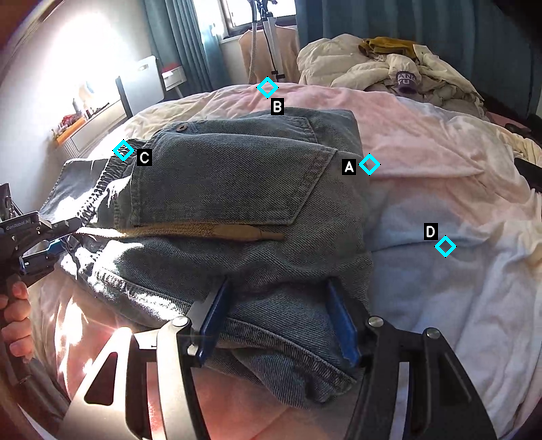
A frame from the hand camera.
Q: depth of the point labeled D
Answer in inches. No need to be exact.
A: Roughly 6 inches
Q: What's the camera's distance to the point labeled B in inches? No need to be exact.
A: Roughly 15 inches
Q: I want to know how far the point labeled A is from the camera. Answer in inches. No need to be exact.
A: Roughly 8 inches
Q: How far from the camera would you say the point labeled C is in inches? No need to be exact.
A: Roughly 8 inches
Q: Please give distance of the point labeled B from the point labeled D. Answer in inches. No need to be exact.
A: Roughly 17 inches
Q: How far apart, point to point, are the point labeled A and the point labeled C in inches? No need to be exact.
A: Roughly 12 inches
